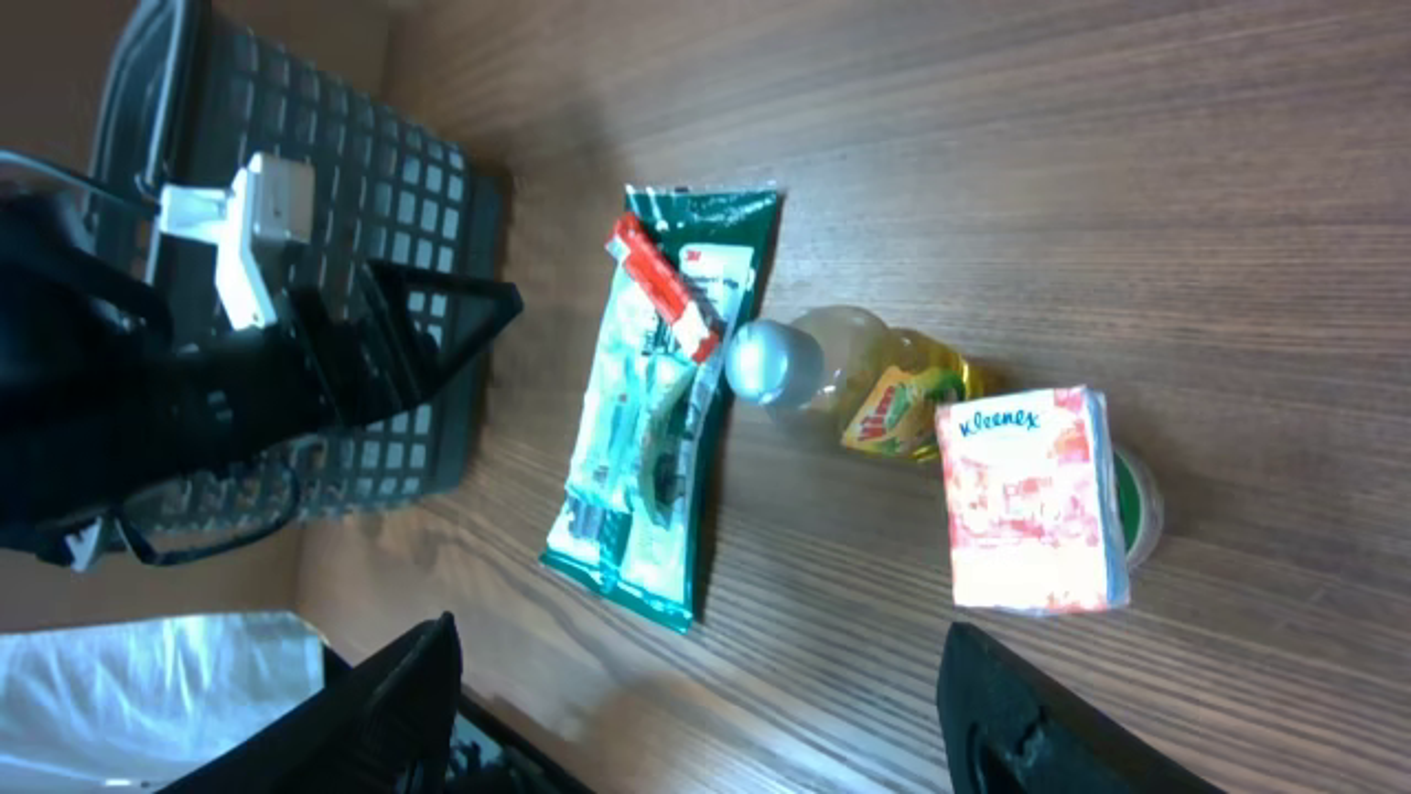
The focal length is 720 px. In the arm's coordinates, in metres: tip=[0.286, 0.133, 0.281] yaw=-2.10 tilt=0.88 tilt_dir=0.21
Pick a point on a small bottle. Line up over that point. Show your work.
Small bottle: pixel (849, 378)
Where the gripper would land: (1056, 577)
Gap right in the picture ≈ -0.065 m
Gap up in the picture ≈ 0.074 m
Picture right, in the arm's axes = (cos(yaw), sin(yaw)) = (cos(-2.10), sin(-2.10)) = (-0.505, -0.863)
Picture up, in the arm's axes = (-sin(yaw), cos(yaw)) = (0.863, -0.505)
Move = gap right · picture right + gap up · picture up = -0.065 · (-0.505, -0.863) + 0.074 · (0.863, -0.505) = (0.097, 0.019) m
Target = tip + move = (0.286, 0.133) + (0.097, 0.019) = (0.383, 0.152) m
Length of the move = √(0.097² + 0.019²) = 0.099 m
Lined up already (within 0.02 m)? 0.099 ≥ 0.02, so no
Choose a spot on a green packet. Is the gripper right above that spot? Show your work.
Green packet: pixel (653, 400)
Where the gripper would land: (1056, 577)
Gap right in the picture ≈ -0.254 m
Gap up in the picture ≈ 0.097 m
Picture right, in the arm's axes = (cos(yaw), sin(yaw)) = (cos(-2.10), sin(-2.10)) = (-0.505, -0.863)
Picture up, in the arm's axes = (-sin(yaw), cos(yaw)) = (0.863, -0.505)
Move = gap right · picture right + gap up · picture up = -0.254 · (-0.505, -0.863) + 0.097 · (0.863, -0.505) = (0.212, 0.170) m
Target = tip + move = (0.286, 0.133) + (0.212, 0.170) = (0.498, 0.303) m
Length of the move = √(0.212² + 0.170²) = 0.272 m
Lined up (within 0.02 m)? 0.272 ≥ 0.02, so no
